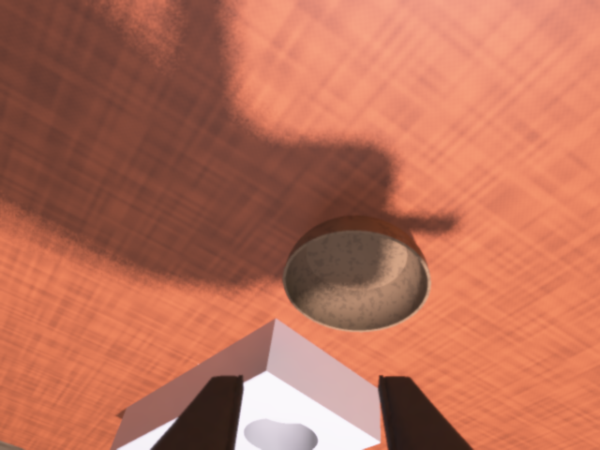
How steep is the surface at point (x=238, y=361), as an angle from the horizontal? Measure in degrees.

90°

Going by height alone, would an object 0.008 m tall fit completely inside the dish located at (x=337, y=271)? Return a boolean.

True

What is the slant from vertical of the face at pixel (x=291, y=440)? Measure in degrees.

0°

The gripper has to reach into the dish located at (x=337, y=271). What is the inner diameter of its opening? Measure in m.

0.052 m

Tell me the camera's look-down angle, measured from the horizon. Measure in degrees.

49°

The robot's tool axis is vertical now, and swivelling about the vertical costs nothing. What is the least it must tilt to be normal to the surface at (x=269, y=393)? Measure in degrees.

0°

